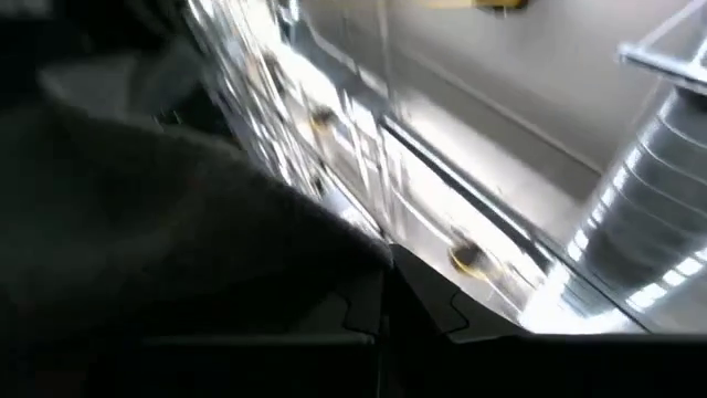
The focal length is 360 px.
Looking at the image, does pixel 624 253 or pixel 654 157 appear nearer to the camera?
pixel 654 157

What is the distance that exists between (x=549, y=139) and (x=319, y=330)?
2522 millimetres

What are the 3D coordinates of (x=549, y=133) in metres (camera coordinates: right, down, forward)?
(1.214, -0.412, 2.193)

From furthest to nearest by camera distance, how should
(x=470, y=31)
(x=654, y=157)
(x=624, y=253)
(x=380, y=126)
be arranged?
(x=380, y=126) > (x=470, y=31) > (x=624, y=253) > (x=654, y=157)

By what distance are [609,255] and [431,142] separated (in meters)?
1.802

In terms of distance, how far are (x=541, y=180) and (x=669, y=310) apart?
102.9 centimetres

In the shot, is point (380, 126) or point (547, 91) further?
point (380, 126)

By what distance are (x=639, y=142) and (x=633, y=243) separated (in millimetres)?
565

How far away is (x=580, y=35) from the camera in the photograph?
5.506ft

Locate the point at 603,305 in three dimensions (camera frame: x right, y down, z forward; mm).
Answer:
(1504, 628, 2126)

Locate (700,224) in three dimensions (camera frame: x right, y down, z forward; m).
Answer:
(1.323, 0.093, 1.350)

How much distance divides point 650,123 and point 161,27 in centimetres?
156.6

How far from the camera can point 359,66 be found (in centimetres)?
346.8

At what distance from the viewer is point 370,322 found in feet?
0.202

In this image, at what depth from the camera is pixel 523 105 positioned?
2.225 meters

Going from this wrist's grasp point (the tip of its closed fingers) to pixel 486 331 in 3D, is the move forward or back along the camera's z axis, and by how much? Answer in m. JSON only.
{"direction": "back", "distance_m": 0.050}

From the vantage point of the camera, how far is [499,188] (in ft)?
9.563

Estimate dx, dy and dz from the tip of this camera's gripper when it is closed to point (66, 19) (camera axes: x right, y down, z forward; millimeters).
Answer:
(-189, -132, 114)

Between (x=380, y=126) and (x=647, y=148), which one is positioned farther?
(x=380, y=126)

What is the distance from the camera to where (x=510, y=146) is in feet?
8.311

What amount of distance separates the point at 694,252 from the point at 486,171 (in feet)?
5.139

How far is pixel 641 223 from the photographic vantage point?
1.535 metres

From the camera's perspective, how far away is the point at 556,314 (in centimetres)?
258.5

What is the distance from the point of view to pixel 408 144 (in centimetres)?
333.8

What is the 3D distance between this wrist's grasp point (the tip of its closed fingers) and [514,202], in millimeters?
3043

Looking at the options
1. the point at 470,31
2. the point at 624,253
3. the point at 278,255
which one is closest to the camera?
the point at 278,255

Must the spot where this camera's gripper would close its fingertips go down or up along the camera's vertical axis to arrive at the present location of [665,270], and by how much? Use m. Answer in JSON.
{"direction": "down", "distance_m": 0.297}
